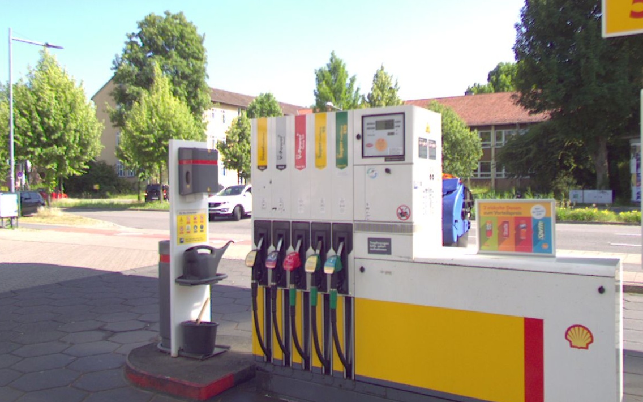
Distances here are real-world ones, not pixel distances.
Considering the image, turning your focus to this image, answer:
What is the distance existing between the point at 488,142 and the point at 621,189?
35087 millimetres

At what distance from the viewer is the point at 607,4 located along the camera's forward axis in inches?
113

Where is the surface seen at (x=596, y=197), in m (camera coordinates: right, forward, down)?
(17.33, 36.59, -0.24)

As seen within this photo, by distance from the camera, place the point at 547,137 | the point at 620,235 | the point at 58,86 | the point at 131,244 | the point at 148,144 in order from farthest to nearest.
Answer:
the point at 547,137 > the point at 148,144 > the point at 58,86 > the point at 620,235 > the point at 131,244

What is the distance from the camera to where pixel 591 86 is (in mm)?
33802

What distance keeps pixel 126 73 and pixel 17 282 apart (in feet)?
183

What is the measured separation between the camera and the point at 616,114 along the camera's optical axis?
36985 mm

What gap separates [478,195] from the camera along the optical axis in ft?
11.1

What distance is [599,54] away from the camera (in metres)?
33.7

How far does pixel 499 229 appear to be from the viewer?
11.2 feet

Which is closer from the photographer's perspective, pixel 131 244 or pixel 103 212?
pixel 131 244

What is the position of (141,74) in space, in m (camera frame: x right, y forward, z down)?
(-20.12, 61.72, -13.76)

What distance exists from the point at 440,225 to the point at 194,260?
8.32m

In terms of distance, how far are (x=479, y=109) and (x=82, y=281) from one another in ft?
240

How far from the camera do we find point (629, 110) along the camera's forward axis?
3546 cm

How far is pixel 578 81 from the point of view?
34.9 metres

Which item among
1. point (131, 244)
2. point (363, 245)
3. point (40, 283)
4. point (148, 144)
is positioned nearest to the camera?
point (363, 245)

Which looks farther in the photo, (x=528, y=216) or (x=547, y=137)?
(x=547, y=137)

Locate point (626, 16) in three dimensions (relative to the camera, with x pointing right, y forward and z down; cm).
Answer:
(153, 289, -90)

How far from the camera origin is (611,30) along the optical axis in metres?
2.86

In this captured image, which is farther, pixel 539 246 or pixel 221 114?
pixel 221 114

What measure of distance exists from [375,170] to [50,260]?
1021 cm

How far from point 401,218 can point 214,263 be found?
8266mm
